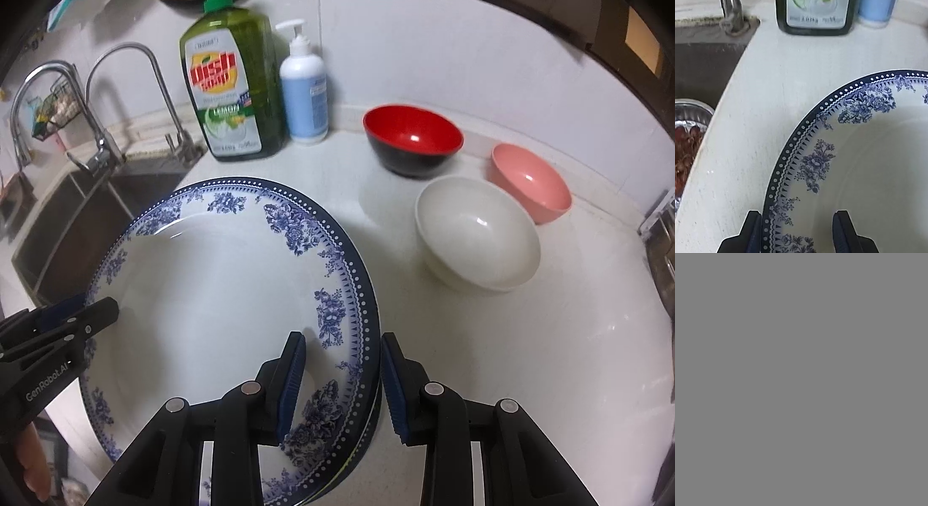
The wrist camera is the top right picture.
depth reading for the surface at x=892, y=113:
14.8 cm
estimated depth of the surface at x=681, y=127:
38.4 cm
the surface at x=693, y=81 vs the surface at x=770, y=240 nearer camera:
The surface at x=770, y=240
